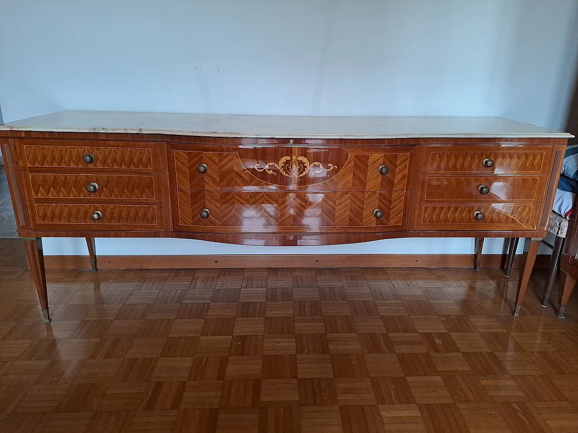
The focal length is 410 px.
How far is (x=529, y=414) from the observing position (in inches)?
60.4

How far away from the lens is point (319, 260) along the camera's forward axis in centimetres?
259

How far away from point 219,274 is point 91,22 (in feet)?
5.08

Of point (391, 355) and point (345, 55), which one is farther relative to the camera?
point (345, 55)

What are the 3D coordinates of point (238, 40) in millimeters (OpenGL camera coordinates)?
(-273, 947, -2215)

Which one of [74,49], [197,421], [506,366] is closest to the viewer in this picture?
[197,421]

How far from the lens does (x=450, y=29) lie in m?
2.25

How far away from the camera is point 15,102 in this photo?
228cm

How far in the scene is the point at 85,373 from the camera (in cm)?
171

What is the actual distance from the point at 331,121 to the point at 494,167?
82cm

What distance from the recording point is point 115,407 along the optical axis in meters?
1.54

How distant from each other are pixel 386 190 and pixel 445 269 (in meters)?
1.03

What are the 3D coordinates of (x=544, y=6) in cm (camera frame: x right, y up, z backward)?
(138, 114, -223)

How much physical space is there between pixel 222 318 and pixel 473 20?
2.08m

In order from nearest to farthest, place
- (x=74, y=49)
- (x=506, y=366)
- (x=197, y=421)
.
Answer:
(x=197, y=421) → (x=506, y=366) → (x=74, y=49)

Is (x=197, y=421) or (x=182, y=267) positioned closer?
(x=197, y=421)

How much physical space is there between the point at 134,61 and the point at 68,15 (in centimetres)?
39

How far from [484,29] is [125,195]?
6.80 ft

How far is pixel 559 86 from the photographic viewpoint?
236 centimetres

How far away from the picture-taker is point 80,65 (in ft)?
7.30

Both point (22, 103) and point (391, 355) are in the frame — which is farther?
point (22, 103)

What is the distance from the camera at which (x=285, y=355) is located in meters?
1.82

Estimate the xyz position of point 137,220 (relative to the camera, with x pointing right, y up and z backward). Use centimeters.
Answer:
(-70, -2, -192)
